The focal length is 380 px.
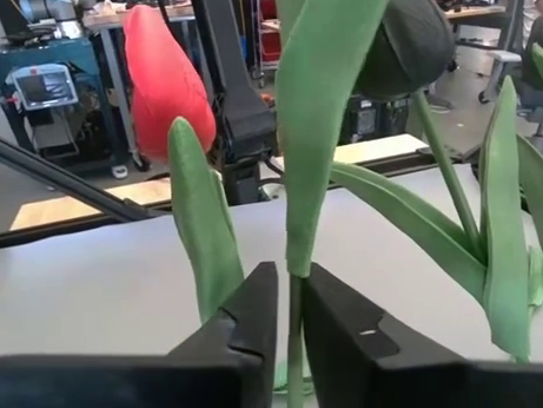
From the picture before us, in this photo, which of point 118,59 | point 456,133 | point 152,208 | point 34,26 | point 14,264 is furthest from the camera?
point 456,133

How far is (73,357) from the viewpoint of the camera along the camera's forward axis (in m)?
0.034

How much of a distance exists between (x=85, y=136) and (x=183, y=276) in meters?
2.435

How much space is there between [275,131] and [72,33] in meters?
2.100

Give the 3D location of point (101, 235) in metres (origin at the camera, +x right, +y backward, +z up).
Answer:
(-0.233, -0.509, -0.043)

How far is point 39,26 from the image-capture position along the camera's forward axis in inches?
80.80

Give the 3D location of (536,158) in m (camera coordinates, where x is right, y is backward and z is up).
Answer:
(0.113, -0.166, 0.019)

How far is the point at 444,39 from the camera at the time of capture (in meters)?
0.118

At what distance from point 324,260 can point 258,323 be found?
0.407 meters

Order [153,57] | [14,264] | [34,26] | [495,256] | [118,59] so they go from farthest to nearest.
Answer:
[118,59], [34,26], [14,264], [495,256], [153,57]

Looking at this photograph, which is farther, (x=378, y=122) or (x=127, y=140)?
(x=127, y=140)

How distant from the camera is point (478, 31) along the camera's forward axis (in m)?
3.520

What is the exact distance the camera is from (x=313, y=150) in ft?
0.284

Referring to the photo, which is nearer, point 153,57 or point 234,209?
point 153,57

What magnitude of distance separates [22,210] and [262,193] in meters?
0.397

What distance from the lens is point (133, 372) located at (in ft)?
0.110

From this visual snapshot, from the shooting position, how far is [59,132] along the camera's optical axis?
234.3cm

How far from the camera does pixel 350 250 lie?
477 mm

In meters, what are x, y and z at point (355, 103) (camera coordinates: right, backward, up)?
(0.452, -2.094, 0.548)

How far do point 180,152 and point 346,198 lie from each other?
1.653 ft

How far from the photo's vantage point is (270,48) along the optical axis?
3.861 m

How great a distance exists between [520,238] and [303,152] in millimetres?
97

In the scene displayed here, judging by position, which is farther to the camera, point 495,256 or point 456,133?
point 456,133
